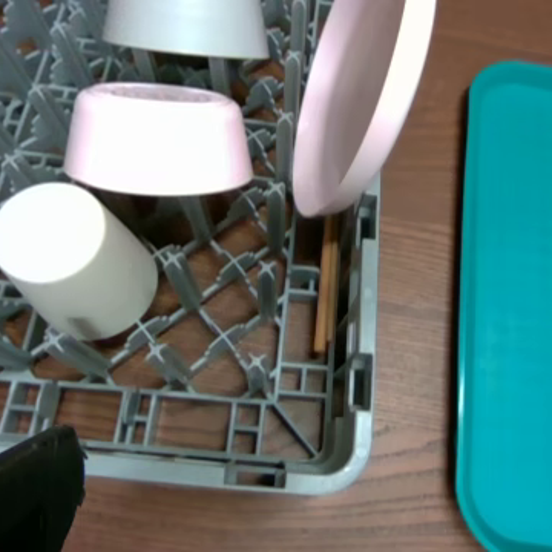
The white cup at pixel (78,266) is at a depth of 9.8 in.
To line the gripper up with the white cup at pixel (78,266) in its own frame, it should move 4.8 in to the left and 1.3 in down.
